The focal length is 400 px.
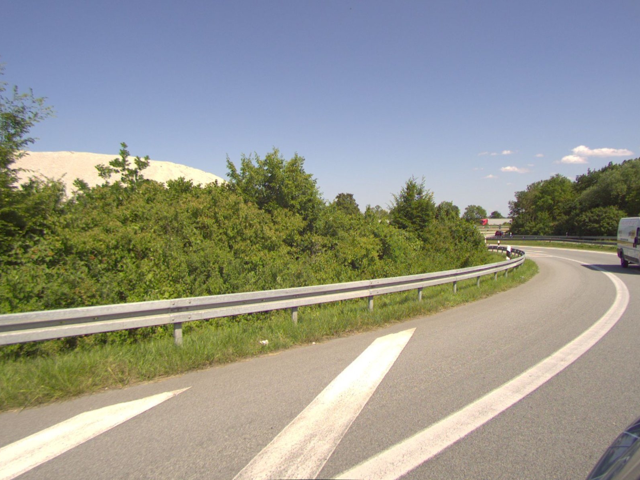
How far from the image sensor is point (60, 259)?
740 centimetres

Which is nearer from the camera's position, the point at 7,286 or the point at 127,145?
the point at 7,286

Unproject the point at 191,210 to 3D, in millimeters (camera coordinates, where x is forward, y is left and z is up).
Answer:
(10842, 3535, 782)

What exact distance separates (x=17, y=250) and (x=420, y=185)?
17044mm

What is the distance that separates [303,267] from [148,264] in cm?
431

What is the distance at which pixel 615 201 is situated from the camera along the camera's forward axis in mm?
61905

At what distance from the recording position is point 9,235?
23.8ft

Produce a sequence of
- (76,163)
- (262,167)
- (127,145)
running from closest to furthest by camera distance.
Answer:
(127,145) < (262,167) < (76,163)

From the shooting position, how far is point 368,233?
15.8 metres

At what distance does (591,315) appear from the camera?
793 centimetres

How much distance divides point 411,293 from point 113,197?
8035 mm

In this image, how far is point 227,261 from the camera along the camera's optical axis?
32.1ft

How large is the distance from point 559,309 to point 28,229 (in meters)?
11.0

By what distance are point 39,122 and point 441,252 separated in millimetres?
15821

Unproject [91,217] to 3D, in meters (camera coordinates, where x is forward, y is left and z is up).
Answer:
(8.77, 5.10, 0.50)

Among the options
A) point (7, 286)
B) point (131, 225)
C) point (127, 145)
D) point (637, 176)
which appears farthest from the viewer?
point (637, 176)

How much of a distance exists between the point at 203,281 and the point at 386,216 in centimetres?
1026

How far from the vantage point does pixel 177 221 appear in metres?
9.63

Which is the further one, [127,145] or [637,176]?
[637,176]

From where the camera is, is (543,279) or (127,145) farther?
(543,279)

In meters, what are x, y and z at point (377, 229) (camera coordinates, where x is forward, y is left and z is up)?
(16.16, -2.34, 0.43)

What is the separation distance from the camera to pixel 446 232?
2294cm

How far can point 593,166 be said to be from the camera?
71357 mm
